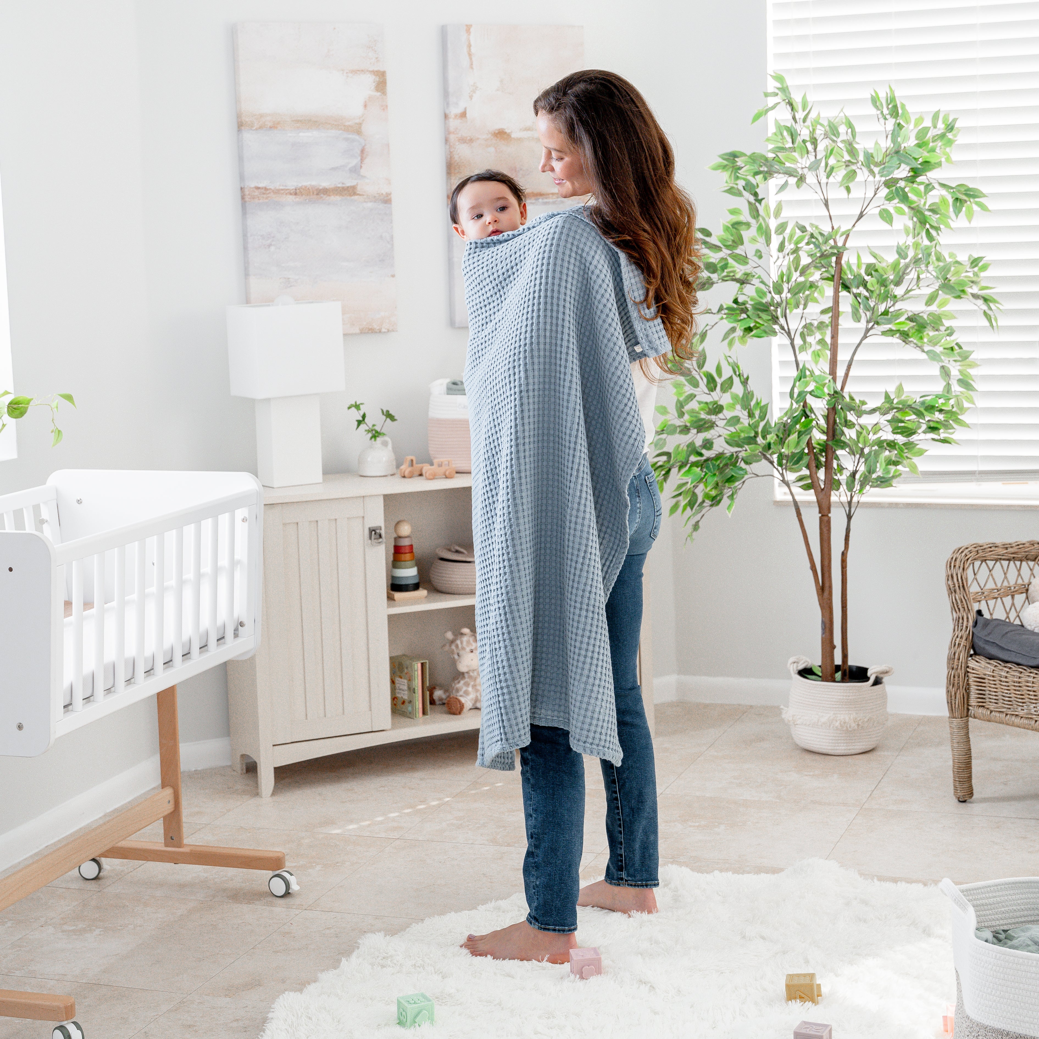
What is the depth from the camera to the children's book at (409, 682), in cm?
335.5
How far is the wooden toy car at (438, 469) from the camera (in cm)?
325.6
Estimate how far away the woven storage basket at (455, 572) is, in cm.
335.0
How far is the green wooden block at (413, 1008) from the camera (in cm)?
193.5
